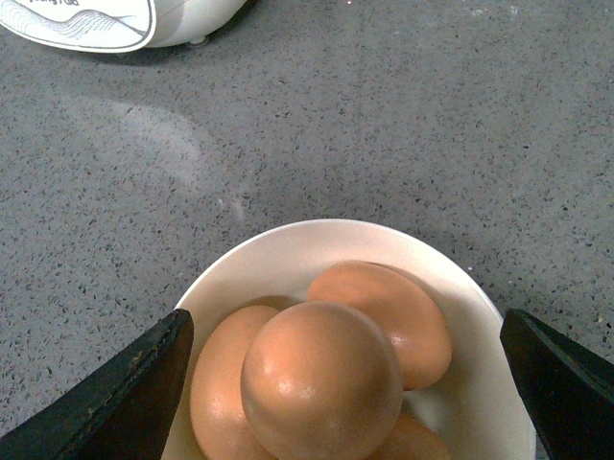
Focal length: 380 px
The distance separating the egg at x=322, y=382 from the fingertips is 2 centimeters.
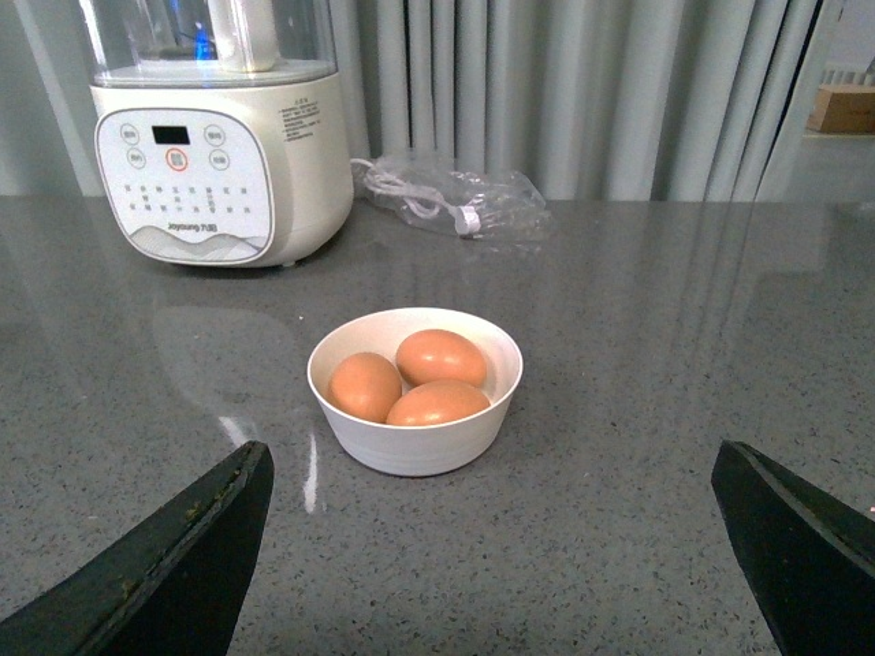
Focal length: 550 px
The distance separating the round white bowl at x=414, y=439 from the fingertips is 16 centimeters.
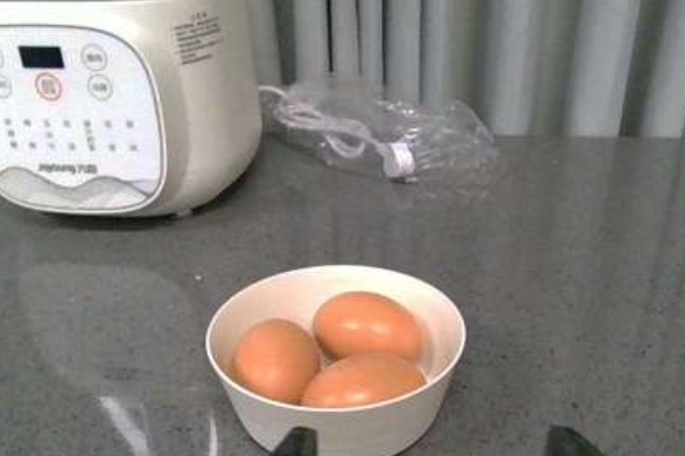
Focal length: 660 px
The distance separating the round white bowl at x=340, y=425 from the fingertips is 16 centimeters.
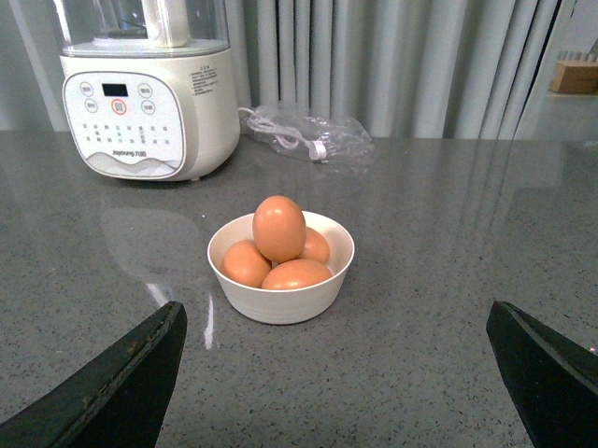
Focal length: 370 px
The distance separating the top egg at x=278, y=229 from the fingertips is 18 centimeters.
